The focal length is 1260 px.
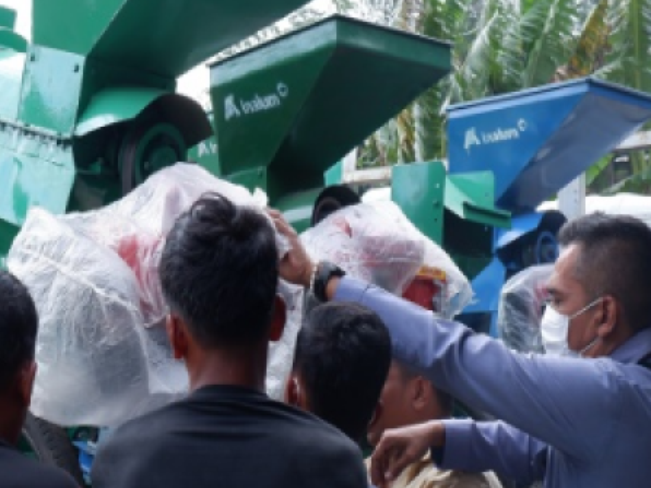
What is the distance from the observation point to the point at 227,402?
67.7 inches

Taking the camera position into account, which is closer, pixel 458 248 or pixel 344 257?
pixel 344 257

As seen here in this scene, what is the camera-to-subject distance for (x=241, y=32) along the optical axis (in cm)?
276

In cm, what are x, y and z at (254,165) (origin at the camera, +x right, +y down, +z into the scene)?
(-17, -19, 299)

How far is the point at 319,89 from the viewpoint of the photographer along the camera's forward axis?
2.86 metres

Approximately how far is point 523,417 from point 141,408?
73 centimetres

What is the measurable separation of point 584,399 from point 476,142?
1891 mm

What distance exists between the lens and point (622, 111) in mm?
4005

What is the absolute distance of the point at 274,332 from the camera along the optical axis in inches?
73.7

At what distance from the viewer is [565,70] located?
1207cm

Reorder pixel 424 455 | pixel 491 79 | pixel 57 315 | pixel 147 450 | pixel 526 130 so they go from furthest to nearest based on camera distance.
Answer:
1. pixel 491 79
2. pixel 526 130
3. pixel 424 455
4. pixel 57 315
5. pixel 147 450

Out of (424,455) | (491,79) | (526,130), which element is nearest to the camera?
(424,455)

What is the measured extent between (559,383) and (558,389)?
0.01 m

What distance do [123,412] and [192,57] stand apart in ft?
3.12

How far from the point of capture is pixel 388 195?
438 centimetres

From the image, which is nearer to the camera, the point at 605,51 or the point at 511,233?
the point at 511,233

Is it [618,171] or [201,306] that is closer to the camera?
[201,306]

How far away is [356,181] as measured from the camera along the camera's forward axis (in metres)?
4.87

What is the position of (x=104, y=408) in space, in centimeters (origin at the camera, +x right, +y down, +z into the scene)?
(-37, 28, 210)

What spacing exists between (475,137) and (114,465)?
269cm

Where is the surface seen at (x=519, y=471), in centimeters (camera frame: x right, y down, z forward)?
(39, 47, 265)

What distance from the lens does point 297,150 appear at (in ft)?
9.99

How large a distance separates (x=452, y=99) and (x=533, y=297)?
7910 millimetres
